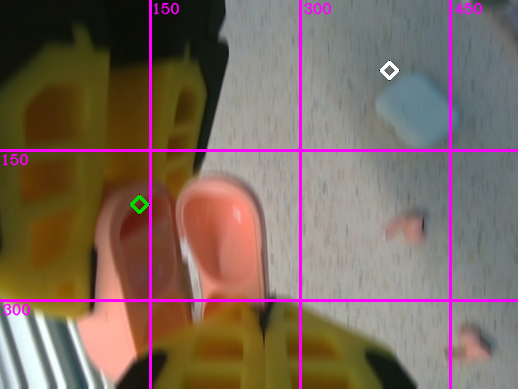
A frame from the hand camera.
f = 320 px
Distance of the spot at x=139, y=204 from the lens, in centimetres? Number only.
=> 7.9
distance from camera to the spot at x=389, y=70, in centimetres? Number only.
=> 26.5
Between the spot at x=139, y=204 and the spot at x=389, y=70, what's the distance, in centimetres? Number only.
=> 25.7
